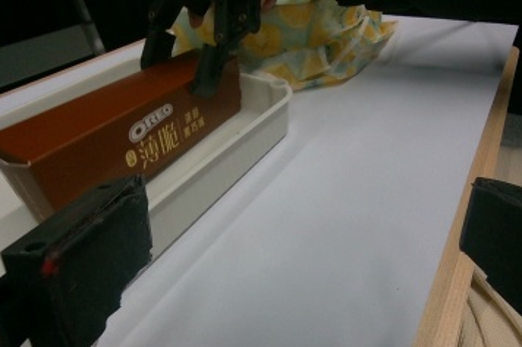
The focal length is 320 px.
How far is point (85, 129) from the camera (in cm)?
18.9
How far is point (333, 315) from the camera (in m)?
0.162
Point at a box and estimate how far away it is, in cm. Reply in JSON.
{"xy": [110, 135], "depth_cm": 20.1}
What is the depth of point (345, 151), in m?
0.264
